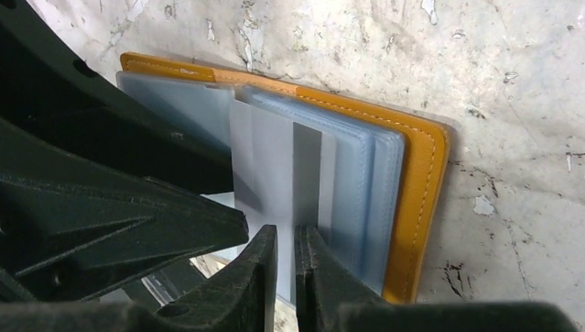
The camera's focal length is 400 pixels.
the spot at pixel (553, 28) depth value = 3.5 inches
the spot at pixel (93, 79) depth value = 6.3 inches
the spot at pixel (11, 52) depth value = 5.6 inches
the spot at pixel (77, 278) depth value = 6.0 inches
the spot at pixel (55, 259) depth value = 5.6 inches
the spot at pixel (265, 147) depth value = 6.0 inches
